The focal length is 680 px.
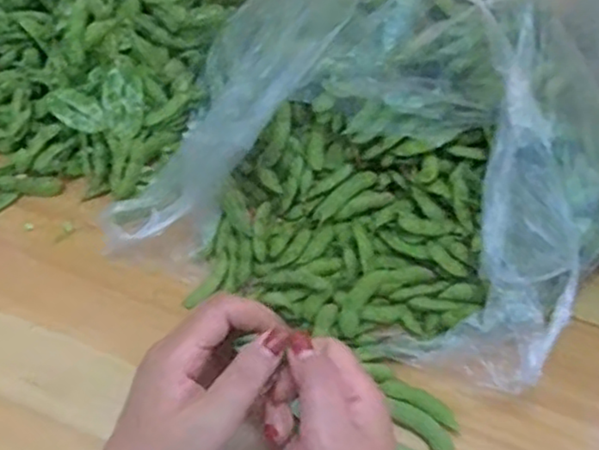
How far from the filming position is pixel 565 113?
1.579ft

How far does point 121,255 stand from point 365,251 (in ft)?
0.587

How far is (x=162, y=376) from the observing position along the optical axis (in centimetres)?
36.0

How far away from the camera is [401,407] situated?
43.7 centimetres

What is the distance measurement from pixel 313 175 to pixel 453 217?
0.110 m

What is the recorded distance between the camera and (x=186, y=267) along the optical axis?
504 millimetres

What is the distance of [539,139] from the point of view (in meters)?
0.434

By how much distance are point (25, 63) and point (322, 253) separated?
304mm

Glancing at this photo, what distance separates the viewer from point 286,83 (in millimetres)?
495

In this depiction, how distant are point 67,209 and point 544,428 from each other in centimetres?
38.6

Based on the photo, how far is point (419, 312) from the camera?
1.551 feet

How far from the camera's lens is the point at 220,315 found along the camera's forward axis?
14.73 inches

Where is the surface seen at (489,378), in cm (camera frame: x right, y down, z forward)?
(12.4, 9.9, 42.6)

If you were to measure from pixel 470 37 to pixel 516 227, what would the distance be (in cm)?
14.6

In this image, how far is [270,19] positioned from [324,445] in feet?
1.093

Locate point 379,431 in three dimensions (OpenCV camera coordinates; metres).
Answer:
(0.043, 0.111, 0.356)

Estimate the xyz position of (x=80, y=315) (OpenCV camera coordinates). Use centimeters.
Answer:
(-15.3, 6.6, 49.3)

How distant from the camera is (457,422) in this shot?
436 millimetres
